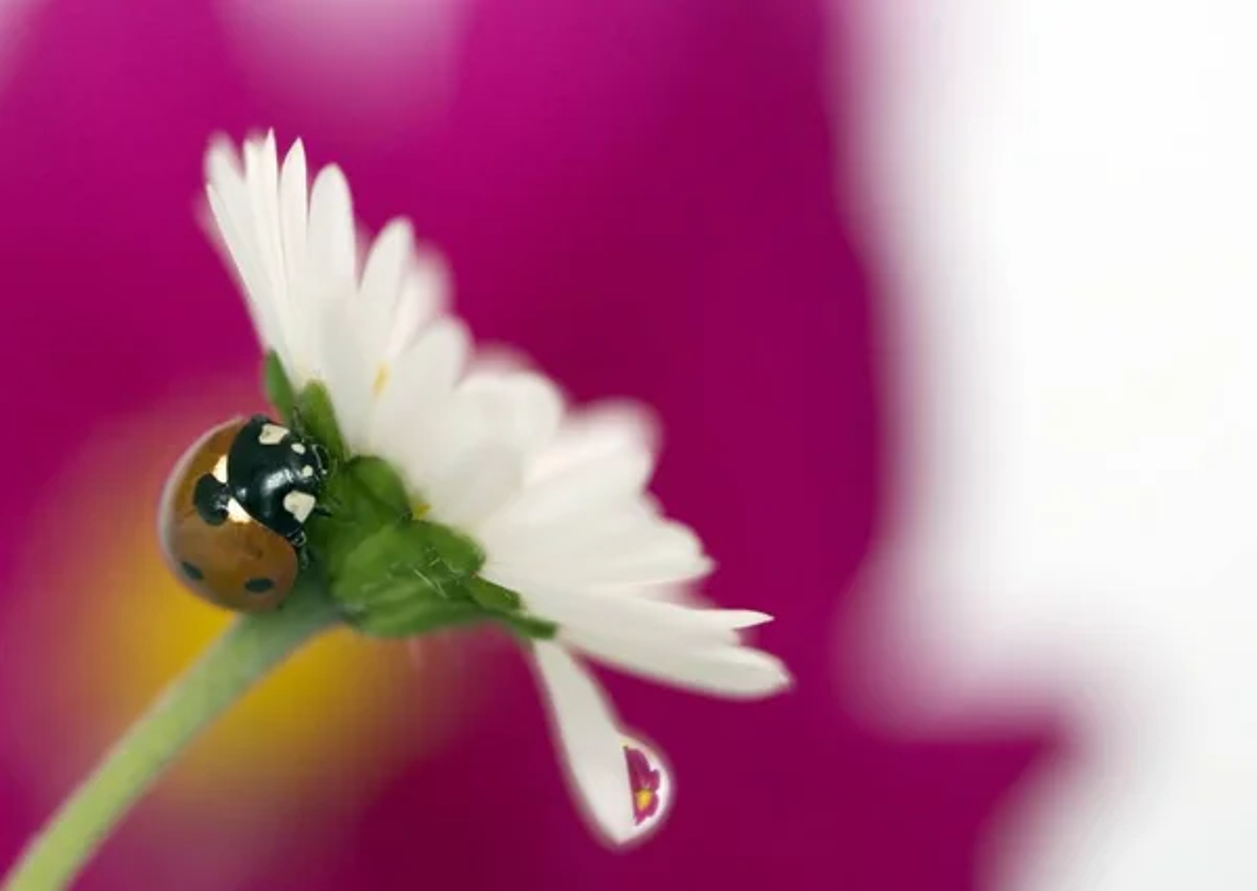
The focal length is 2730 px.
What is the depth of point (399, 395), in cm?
7.3
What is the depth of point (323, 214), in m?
0.07
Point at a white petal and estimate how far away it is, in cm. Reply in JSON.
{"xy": [631, 615], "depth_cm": 7.1}
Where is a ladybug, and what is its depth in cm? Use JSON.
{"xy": [244, 512], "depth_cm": 7.5}
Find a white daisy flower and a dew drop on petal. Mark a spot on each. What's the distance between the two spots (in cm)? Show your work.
White daisy flower: at (489, 468), depth ≈ 7.2 cm
Dew drop on petal: at (648, 785), depth ≈ 7.8 cm
Offset across the image ≈ 1.0 cm
Depth offset = 7.8 - 7.2 = 0.6 cm
Straight-line distance = √(offset across the image² + depth offset²) = √(1.0² + 0.6²) = 1.2 cm
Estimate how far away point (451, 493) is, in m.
0.07
